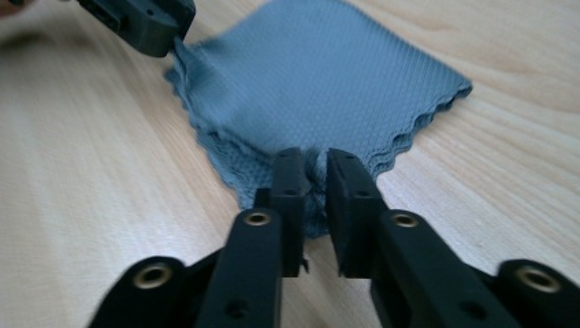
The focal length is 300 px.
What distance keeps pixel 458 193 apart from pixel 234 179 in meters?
0.091

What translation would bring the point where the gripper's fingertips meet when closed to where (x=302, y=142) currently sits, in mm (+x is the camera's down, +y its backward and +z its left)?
(-15, -9, 3)

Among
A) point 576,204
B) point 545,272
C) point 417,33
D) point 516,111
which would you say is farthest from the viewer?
point 417,33

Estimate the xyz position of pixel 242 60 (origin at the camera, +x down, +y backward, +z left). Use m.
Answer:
(-0.056, -0.163, 0.026)

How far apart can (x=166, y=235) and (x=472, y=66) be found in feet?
0.570

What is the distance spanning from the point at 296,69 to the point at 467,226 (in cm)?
10.6

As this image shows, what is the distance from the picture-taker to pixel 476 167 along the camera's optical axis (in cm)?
12.6

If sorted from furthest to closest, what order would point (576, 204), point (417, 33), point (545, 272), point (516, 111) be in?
point (417, 33), point (516, 111), point (576, 204), point (545, 272)

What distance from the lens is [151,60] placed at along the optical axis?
0.603 feet

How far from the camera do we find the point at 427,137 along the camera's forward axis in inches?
5.16

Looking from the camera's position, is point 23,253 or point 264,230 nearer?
point 264,230

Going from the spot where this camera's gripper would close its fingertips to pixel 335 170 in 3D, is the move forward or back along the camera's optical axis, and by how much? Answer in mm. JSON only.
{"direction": "back", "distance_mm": 27}

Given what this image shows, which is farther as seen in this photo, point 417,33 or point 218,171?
point 417,33

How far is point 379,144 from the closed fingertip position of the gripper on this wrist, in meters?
0.031

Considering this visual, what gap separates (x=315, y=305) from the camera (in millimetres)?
103

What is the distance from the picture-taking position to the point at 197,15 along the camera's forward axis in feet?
0.679

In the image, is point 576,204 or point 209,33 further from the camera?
point 209,33

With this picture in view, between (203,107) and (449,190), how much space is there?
115 millimetres

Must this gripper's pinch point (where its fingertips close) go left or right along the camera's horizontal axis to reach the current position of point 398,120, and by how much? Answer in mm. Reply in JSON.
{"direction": "right", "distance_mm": 37}

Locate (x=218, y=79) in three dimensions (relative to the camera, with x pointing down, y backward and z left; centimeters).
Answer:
(-4.3, -15.2, 3.7)

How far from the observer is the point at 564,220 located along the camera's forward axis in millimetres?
111

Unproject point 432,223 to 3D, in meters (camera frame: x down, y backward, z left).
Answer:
(0.023, -0.115, -0.055)

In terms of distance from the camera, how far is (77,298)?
0.110 metres

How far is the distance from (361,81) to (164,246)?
0.373 feet

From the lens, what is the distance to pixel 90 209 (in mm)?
131

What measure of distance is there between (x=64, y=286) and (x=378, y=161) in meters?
0.130

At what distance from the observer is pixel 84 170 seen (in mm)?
142
